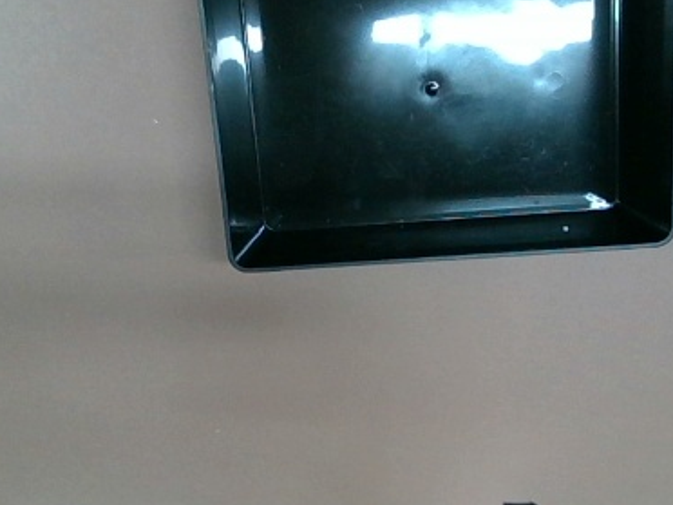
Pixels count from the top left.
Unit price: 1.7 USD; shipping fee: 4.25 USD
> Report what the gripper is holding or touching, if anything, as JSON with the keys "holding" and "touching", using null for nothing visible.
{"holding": null, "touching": null}
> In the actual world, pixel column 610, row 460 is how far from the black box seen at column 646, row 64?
351 millimetres
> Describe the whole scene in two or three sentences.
A shiny black tray with raised sides sits on a plain brownish surface, partly cut off by the top of the photo. Bright light reflects off its base, and the tray looks empty. A small dark shape just shows at the bottom edge of the photo.
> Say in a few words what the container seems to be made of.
Glossy, hard plastic
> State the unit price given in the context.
The unit price is 1.7 USD.
